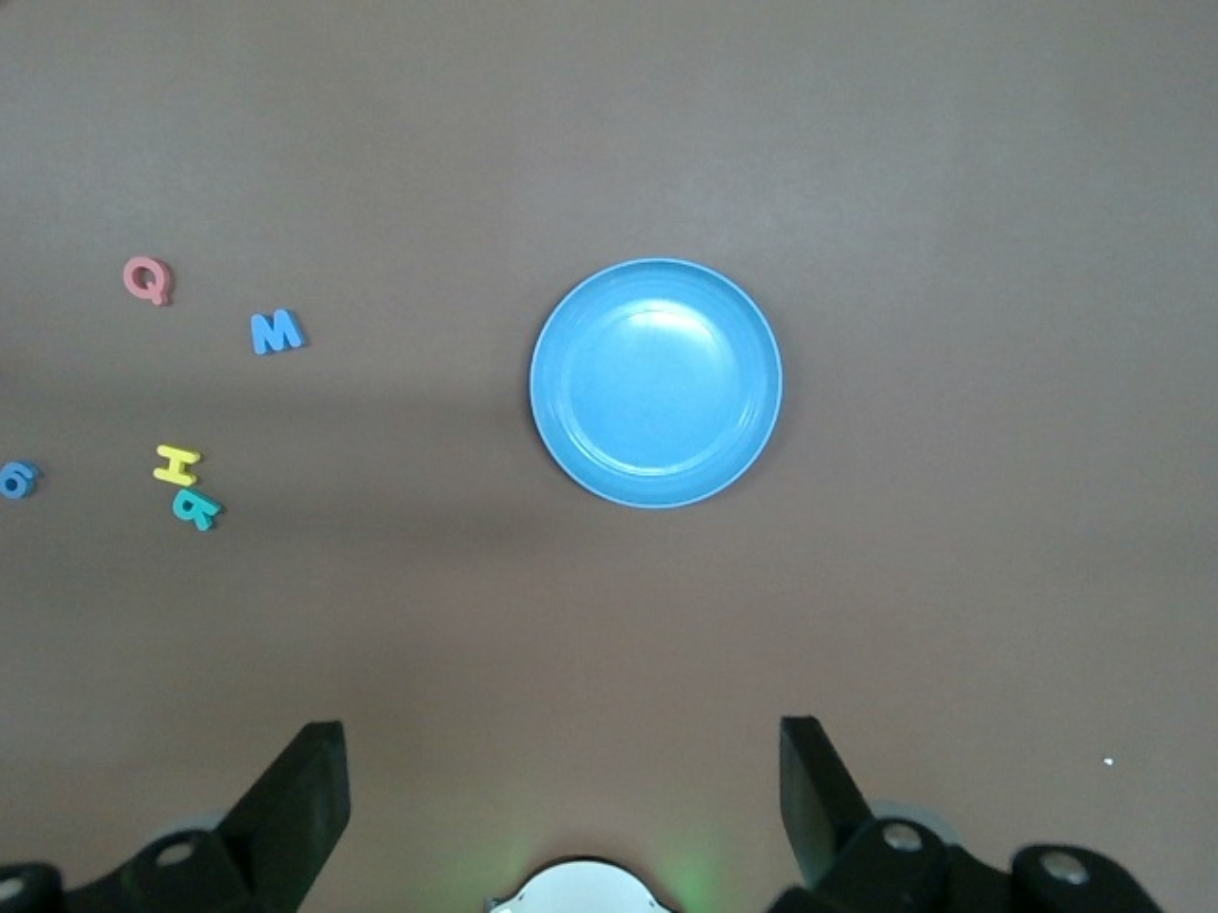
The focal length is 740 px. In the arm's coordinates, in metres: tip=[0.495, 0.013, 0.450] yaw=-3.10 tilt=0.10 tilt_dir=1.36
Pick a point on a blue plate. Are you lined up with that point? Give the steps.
Blue plate: pixel (657, 366)
Where the gripper would land: (607, 417)
Error right in the image ≈ 0.041 m
Error up in the image ≈ 0.041 m
Image right, in the arm's axes = (cos(yaw), sin(yaw)) = (cos(-3.10), sin(-3.10)) = (-0.999, -0.042)
Image up, in the arm's axes = (-sin(yaw), cos(yaw)) = (0.042, -0.999)
Move = error right × image right + error up × image up = 0.041 × (-0.999, -0.042) + 0.041 × (0.042, -0.999) = (-0.039, -0.043) m
New position = tip + move = (0.495, 0.013) + (-0.039, -0.043) = (0.456, -0.030) m
Length of the move = √((-0.039)² + (-0.043)²) = 0.058 m
Lined up (within 0.02 m)? 0.058 ≥ 0.02, so no
